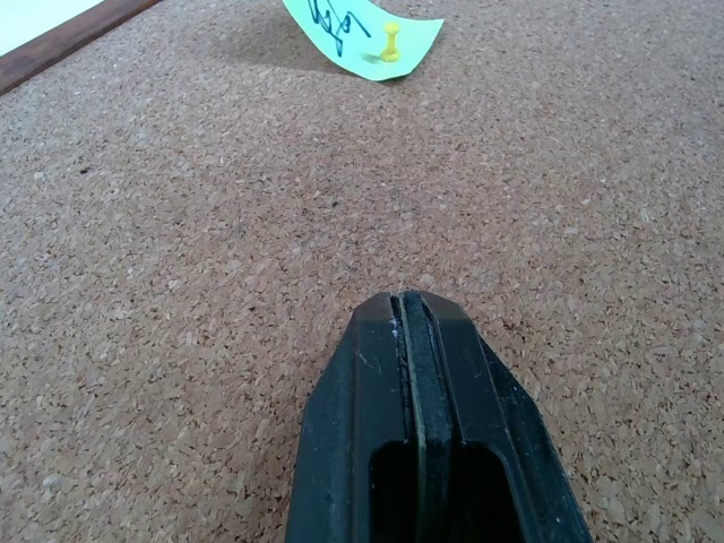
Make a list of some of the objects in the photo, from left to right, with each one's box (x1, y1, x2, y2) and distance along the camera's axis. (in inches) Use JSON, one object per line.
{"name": "green sticky note", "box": [284, 0, 443, 81], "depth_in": 7.2}
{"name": "yellow push pin", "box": [380, 21, 400, 62], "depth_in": 6.9}

